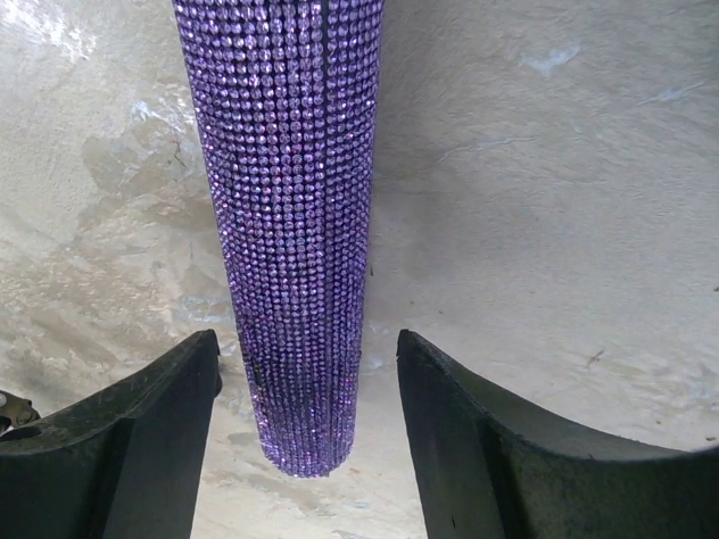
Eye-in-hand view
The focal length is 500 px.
<question>How far apart are the fingertips and the glittery purple microphone?</question>
<answer>8.9 centimeters</answer>
